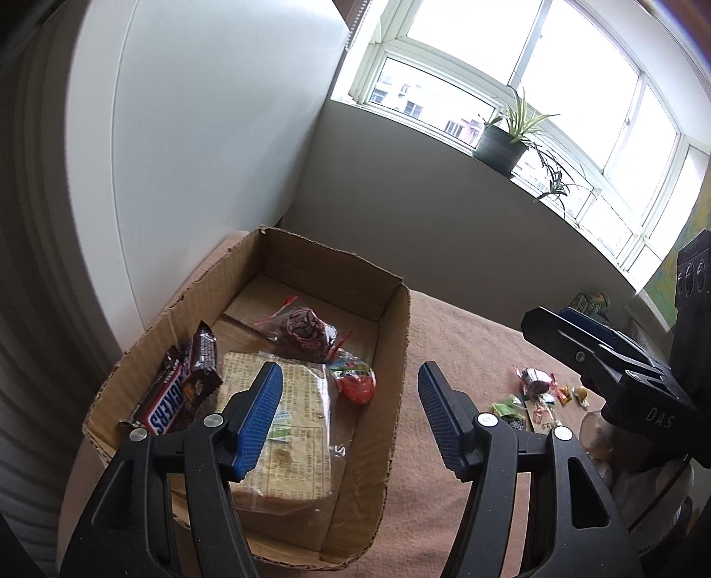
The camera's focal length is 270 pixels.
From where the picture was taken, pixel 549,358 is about 385 mm away.
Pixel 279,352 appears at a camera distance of 236 mm.
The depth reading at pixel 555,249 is 732 mm.
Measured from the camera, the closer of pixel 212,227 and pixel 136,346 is pixel 136,346.
